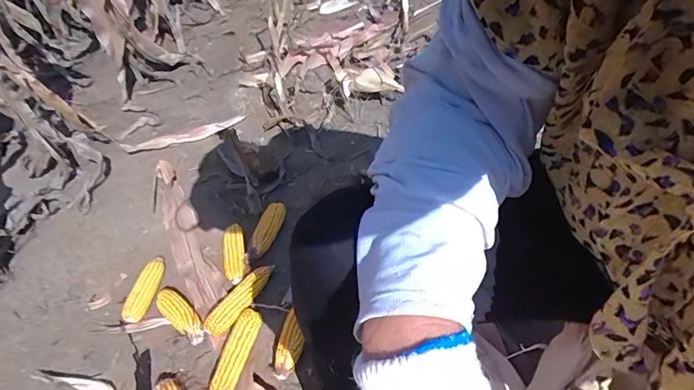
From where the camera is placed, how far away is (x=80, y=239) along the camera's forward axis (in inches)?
40.96

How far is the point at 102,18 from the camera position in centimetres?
134.1

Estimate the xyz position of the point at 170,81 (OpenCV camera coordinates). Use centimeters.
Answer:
(-62.0, -40.1, 151.1)

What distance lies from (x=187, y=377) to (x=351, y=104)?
915 mm

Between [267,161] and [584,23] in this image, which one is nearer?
[584,23]

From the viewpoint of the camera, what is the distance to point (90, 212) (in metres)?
1.094

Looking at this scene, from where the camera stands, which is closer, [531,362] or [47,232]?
[531,362]

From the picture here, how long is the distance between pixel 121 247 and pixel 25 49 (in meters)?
1.186

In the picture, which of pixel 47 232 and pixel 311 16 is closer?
pixel 47 232

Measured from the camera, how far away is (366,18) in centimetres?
183.8

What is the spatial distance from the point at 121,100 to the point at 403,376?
4.873ft

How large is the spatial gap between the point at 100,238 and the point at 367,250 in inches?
38.17

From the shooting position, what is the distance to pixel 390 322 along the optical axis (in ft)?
0.778

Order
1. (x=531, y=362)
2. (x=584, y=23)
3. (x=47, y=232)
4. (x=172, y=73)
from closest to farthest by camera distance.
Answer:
(x=584, y=23) < (x=531, y=362) < (x=47, y=232) < (x=172, y=73)

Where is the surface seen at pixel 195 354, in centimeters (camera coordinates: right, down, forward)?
(-28.1, 29.7, 79.9)

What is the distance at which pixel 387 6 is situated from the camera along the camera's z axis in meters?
1.852

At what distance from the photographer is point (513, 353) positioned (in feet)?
1.952

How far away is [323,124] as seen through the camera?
1.302 metres

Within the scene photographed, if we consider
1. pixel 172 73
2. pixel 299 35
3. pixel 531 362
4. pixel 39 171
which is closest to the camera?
pixel 531 362

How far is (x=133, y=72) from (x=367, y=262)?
1463mm

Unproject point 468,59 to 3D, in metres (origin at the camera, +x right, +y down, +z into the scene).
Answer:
(0.084, -0.094, 0.291)

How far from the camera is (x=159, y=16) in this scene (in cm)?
182.8

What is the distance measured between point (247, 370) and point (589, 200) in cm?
64.7
